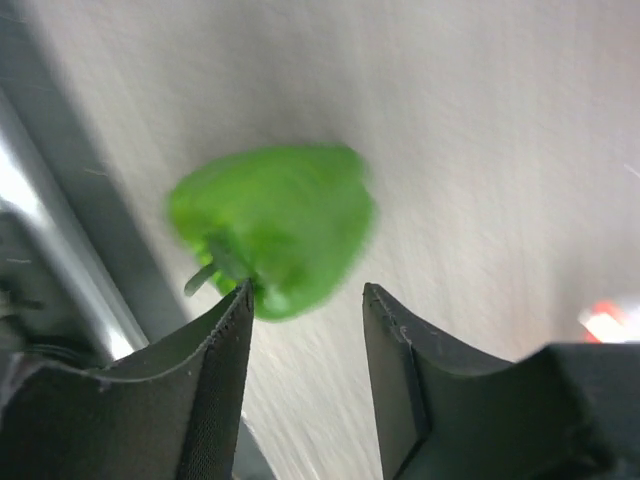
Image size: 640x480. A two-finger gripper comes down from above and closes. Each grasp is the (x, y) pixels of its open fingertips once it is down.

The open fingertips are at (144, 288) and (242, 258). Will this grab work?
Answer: Yes

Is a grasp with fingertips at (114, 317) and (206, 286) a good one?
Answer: No

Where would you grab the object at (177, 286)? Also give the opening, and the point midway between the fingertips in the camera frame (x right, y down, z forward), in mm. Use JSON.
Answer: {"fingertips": [[158, 271], [228, 252]], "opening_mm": 42, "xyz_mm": [-72, 11, 221]}

